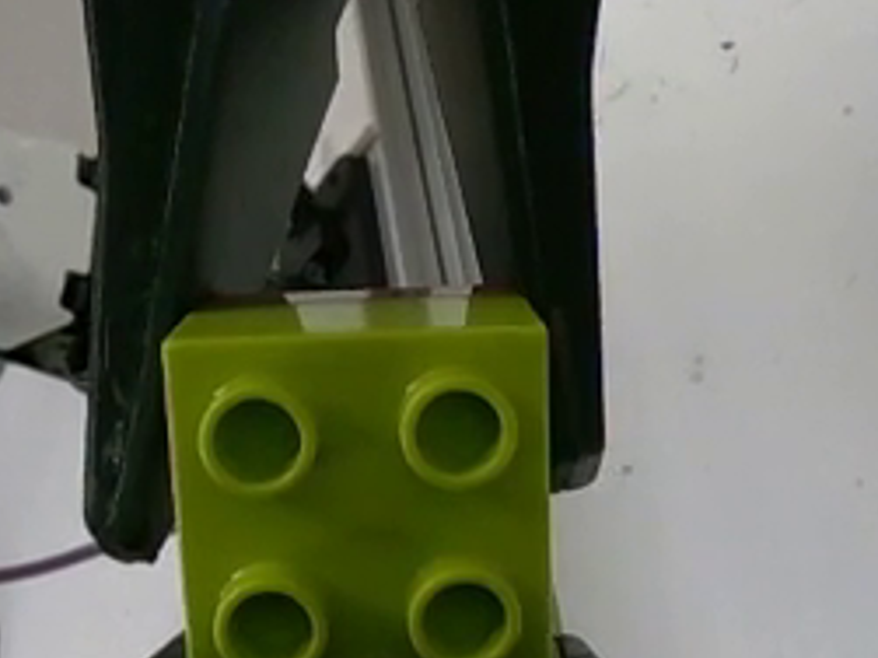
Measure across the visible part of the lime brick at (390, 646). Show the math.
True span ≈ 3.2 cm
Opposite edges: (187, 657), (553, 639)
Apparent span = √((553 - 187)² + (657 - 639)²) = 366 px
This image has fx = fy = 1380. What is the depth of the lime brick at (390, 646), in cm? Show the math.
Depth = focal length · true span / apparent span = 1380 · 3.2 / 366 = 12.1 cm
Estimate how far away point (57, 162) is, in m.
0.484
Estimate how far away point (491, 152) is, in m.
0.130
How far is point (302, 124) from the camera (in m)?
0.154
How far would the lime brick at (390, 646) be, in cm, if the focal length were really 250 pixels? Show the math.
Depth = focal length · true span / apparent span = 250 · 3.2 / 366 = 2.2 cm
